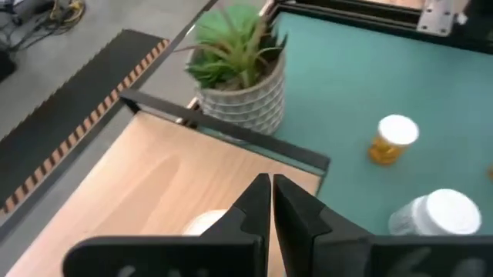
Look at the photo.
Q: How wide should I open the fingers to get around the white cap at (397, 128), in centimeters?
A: Approx. 4.6 cm
